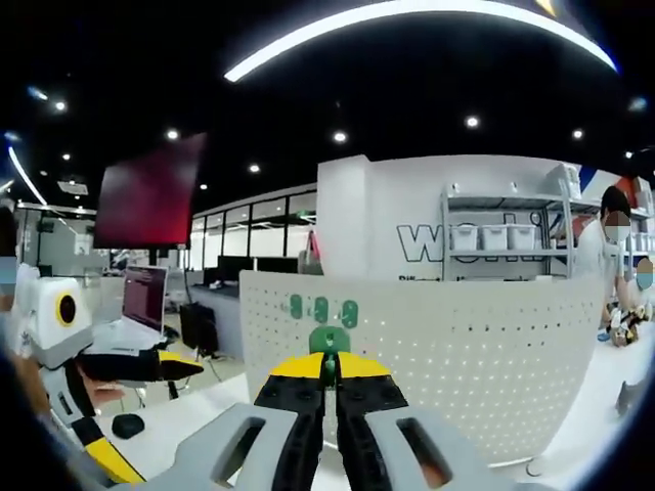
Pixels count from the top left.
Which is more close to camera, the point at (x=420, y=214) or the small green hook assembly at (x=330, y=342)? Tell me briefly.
The small green hook assembly at (x=330, y=342), I think.
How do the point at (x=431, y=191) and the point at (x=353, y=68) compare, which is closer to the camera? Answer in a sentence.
The point at (x=353, y=68) sits closer.
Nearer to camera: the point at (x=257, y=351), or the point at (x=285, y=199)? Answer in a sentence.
It looks like the point at (x=257, y=351) is nearer.
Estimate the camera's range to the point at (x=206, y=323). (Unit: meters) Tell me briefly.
Approximately 2.09m.
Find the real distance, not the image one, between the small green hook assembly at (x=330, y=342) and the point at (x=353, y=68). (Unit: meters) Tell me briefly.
2.54m or so.
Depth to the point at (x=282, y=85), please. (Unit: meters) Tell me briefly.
1.90m, roughly.
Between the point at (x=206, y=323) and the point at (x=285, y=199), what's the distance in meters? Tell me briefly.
Looks like 2.88m.
